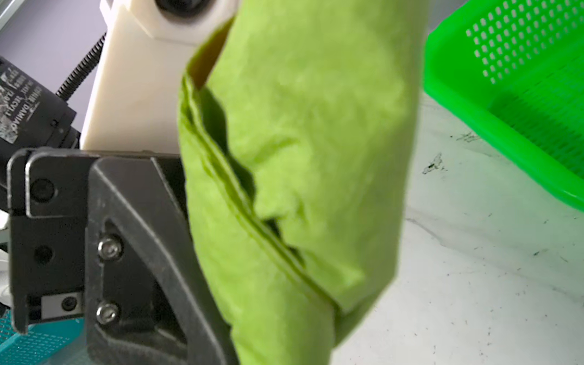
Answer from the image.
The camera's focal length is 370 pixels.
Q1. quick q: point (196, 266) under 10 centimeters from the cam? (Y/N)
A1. Y.

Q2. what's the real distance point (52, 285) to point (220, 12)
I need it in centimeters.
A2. 11.2 centimeters.

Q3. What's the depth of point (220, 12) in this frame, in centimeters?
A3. 12.2 centimeters.

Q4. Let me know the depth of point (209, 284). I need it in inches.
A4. 2.9 inches.

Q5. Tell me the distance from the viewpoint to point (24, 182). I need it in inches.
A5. 4.4 inches.

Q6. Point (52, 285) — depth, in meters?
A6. 0.124 meters.

